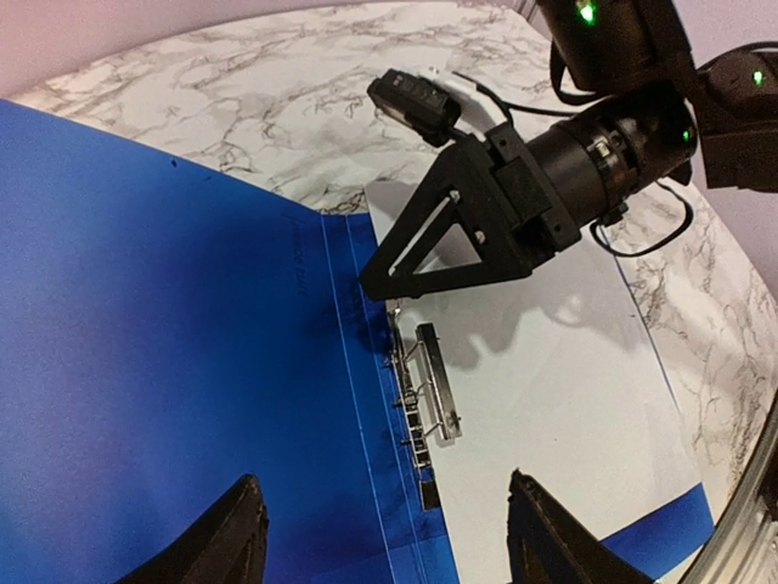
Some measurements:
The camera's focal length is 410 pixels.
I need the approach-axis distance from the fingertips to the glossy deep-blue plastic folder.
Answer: 0.13 m.
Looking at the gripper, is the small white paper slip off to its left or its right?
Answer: Right.
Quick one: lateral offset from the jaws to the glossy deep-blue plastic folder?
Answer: Left by 0.11 m.
